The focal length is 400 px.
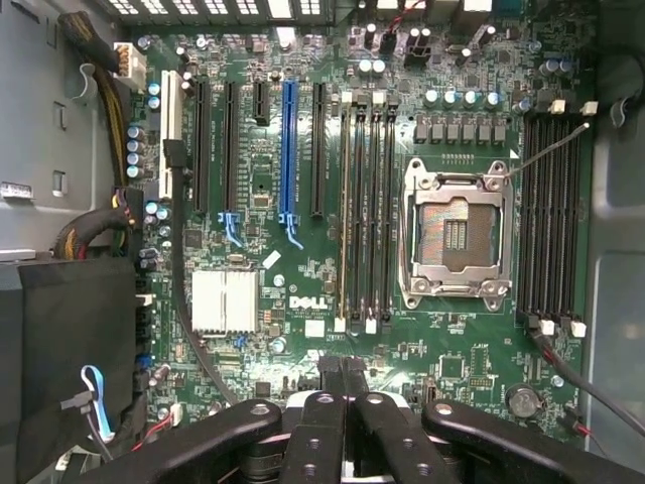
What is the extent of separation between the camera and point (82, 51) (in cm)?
22.0

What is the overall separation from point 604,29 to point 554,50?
0.102ft

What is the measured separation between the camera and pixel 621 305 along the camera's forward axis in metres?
0.242

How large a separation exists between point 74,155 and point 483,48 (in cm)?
27.5

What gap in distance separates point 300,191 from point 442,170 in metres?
0.099

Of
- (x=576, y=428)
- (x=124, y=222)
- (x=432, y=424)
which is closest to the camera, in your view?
(x=432, y=424)

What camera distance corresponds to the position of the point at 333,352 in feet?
0.919

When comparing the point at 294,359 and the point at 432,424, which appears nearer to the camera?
the point at 432,424

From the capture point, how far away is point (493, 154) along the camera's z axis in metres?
0.271

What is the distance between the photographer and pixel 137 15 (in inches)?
10.52

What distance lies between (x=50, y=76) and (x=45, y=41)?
1.7 cm

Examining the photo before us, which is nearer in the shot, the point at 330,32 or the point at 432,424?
the point at 432,424

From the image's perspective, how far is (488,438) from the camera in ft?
0.295

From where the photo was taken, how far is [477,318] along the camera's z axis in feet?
0.904

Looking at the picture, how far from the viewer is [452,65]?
27.2 cm

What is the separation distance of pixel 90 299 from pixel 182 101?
0.487ft

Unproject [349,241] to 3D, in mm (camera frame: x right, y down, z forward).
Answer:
(19, -4, 274)

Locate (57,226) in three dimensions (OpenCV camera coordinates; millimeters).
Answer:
(-150, -12, 223)

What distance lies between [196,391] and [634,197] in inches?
12.36

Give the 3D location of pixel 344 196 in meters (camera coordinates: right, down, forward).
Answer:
(0.015, -0.035, 0.271)

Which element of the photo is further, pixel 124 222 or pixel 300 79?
pixel 300 79

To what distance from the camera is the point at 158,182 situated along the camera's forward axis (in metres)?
0.277

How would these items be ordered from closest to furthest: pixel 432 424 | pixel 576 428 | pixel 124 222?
1. pixel 432 424
2. pixel 124 222
3. pixel 576 428
